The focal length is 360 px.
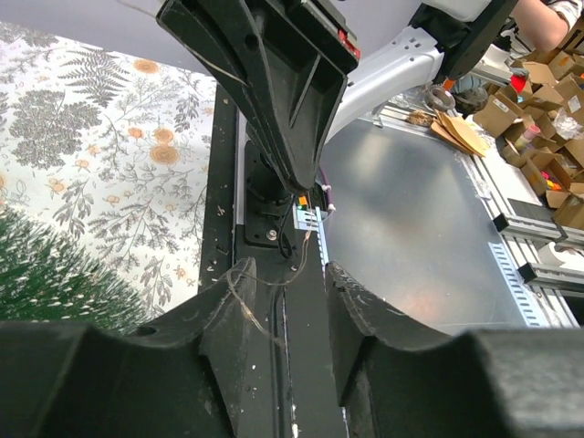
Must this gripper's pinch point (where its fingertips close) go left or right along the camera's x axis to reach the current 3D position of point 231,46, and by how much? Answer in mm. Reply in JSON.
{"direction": "left", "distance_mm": 32}

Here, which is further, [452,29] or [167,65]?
[167,65]

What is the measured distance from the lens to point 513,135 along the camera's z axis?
2.811 meters

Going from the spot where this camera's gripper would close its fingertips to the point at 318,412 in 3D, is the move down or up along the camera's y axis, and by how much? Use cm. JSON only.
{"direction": "down", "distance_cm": 18.0}

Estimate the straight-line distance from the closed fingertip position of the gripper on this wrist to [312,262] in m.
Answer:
0.338

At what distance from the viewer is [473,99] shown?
4.616 ft

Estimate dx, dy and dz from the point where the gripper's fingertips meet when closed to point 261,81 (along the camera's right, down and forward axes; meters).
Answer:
(-0.015, -0.092, 0.034)

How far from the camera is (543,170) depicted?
2703mm

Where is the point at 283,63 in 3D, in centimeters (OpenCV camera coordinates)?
(-0.6, -9.0, 20.0)

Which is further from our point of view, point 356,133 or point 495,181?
point 495,181

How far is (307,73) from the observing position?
0.665ft

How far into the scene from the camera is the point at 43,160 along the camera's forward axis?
44.0 cm

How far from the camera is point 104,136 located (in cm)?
49.5

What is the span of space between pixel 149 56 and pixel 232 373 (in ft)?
2.310

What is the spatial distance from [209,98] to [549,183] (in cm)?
273.2

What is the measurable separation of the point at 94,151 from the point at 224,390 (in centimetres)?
48.3

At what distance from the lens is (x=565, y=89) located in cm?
304.5

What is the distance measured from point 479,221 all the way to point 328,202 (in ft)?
1.076

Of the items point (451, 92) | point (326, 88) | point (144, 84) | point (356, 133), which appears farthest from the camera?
point (451, 92)

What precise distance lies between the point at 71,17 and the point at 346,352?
745 millimetres

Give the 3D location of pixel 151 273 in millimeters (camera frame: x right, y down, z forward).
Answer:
(-161, 58, 401)

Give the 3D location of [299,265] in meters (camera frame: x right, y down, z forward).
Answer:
(0.009, 0.057, 0.474)

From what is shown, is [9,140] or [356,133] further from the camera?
[356,133]

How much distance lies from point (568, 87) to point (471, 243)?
3.365 m

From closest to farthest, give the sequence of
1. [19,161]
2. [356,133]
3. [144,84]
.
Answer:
[19,161], [144,84], [356,133]

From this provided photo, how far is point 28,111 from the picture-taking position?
476 mm

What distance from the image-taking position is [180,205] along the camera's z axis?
47.0cm
